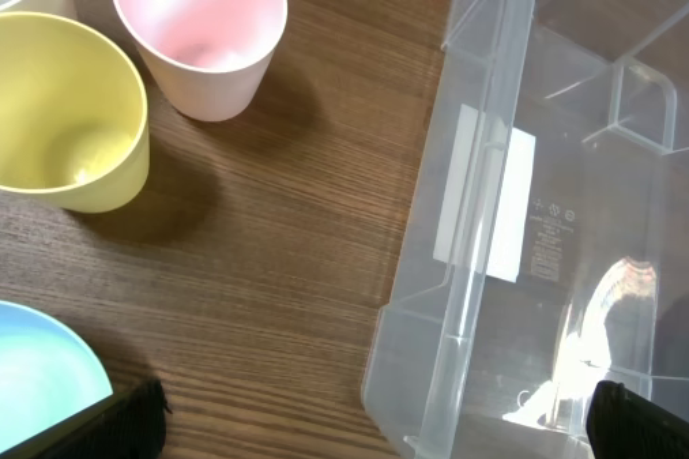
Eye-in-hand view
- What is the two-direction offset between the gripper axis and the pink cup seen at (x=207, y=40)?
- left 10.8 cm, up 6.7 cm
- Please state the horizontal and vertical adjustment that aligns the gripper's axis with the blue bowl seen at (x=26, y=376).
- left 18.2 cm, down 8.8 cm
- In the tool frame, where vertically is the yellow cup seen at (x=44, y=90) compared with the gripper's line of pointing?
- up 4.6 cm
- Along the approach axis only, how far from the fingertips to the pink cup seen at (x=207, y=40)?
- about 23.4 cm
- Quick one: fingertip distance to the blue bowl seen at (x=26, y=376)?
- about 22.6 cm
